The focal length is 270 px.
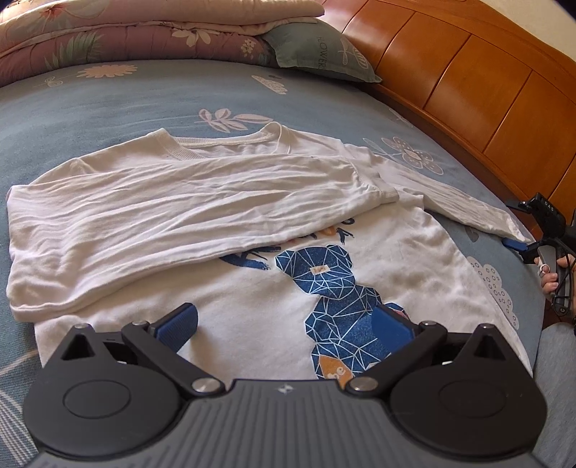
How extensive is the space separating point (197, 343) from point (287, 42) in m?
0.861

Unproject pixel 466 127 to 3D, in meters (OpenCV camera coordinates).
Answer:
(0.579, -0.371, 0.657)

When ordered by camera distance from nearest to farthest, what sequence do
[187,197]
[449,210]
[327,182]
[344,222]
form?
1. [187,197]
2. [344,222]
3. [327,182]
4. [449,210]

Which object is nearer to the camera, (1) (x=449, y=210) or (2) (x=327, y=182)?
(2) (x=327, y=182)

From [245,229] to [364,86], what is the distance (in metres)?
0.969

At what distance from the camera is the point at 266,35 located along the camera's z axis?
70.1 centimetres

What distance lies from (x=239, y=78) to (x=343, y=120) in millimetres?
260

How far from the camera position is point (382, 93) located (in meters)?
0.848

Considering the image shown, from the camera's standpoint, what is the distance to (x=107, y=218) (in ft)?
0.571

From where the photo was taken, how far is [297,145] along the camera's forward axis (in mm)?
349

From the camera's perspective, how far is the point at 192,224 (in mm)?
200

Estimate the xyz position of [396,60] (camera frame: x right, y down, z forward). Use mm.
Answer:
(418, -688, 773)

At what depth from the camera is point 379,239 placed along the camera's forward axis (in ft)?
0.855

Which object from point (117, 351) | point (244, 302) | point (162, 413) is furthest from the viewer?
point (244, 302)

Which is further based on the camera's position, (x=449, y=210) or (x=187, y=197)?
(x=449, y=210)

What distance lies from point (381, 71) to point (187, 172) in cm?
96.1

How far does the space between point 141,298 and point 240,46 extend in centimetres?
82.1

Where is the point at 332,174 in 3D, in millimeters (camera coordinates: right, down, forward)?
(57, -83, 314)

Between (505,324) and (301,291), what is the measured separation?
275mm

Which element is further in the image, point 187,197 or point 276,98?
point 276,98

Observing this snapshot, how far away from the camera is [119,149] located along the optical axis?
23.2 cm

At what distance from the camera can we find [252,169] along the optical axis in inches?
11.01

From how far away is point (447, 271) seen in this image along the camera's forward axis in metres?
0.267
